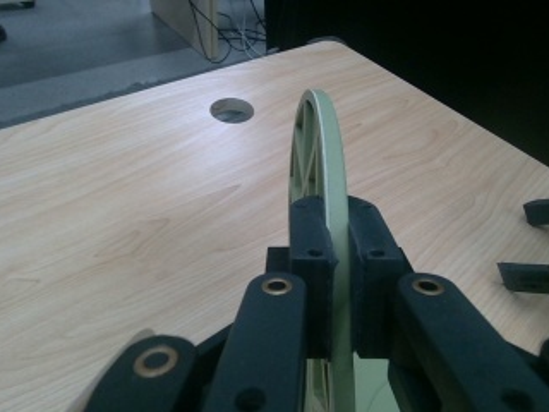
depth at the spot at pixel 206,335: 0.251 m
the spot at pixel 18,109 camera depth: 1.285 m
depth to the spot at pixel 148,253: 0.290 m
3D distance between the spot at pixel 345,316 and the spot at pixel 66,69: 1.707 m
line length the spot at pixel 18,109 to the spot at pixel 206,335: 1.380 m
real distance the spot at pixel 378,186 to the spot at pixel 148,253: 0.220 m
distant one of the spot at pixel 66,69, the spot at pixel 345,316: the spot at pixel 66,69
